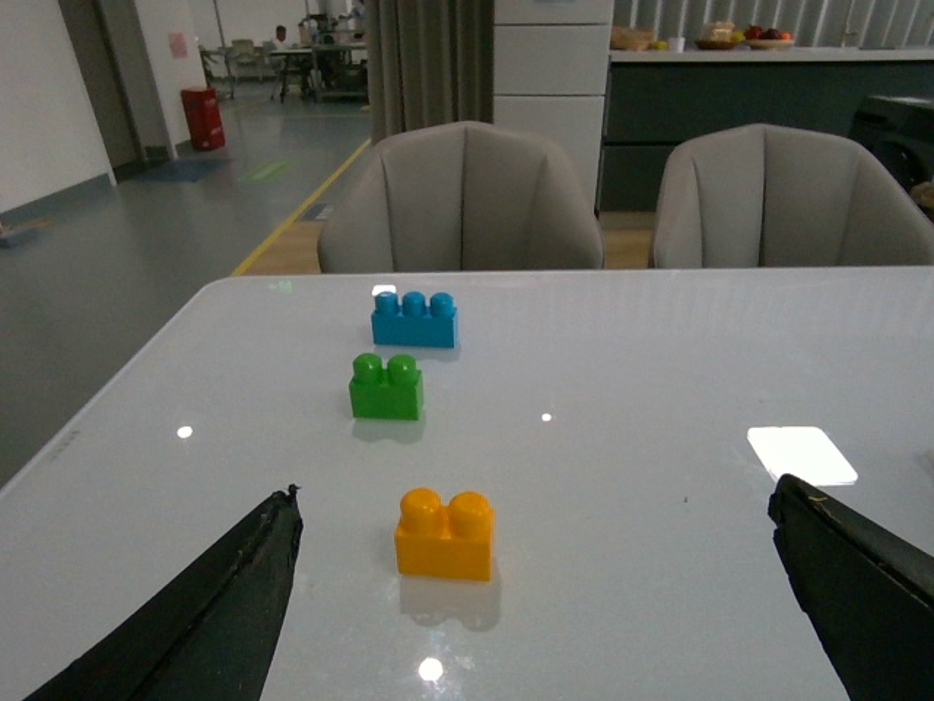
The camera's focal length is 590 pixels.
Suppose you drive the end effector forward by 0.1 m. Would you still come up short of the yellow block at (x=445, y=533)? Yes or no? Yes.
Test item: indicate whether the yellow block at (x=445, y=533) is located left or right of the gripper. I'd say left.
